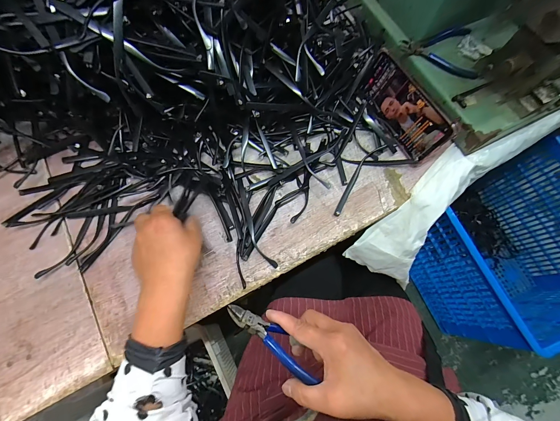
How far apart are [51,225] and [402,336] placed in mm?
557

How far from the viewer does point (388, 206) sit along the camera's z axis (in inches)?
15.66

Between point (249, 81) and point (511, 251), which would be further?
point (511, 251)

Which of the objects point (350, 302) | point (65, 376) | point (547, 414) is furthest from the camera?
point (547, 414)

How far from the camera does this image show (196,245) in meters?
0.320

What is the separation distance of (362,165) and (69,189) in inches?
17.06

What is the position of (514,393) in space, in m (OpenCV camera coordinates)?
(0.853, 0.663, 0.989)

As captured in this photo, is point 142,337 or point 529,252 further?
point 529,252

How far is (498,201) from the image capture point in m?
1.133

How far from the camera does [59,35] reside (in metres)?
0.277

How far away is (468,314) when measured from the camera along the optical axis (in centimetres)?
86.2

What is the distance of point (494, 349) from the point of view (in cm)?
102.5

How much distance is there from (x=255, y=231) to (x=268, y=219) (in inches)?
1.07

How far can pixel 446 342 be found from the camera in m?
1.041

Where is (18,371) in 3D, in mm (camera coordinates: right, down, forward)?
(-311, 191, 324)

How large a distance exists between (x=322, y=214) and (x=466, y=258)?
0.616 meters

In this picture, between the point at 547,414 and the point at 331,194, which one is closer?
the point at 331,194

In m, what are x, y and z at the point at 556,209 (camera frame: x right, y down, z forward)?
(0.961, -0.004, 0.943)

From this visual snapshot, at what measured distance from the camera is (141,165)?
0.395 m

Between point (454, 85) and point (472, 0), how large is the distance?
0.120 meters

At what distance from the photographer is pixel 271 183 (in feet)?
1.293

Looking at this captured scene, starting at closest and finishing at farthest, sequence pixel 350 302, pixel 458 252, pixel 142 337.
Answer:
pixel 142 337
pixel 350 302
pixel 458 252

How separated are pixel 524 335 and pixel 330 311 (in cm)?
59.8
